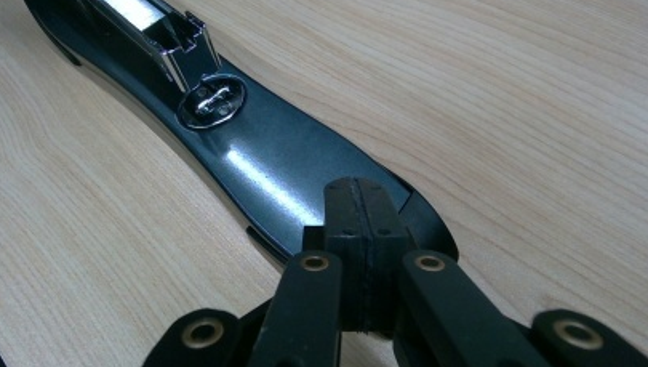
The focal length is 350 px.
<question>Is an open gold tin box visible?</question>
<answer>nope</answer>
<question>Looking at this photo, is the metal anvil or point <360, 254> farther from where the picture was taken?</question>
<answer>the metal anvil</answer>
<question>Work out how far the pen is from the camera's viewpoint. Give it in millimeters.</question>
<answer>not visible</answer>
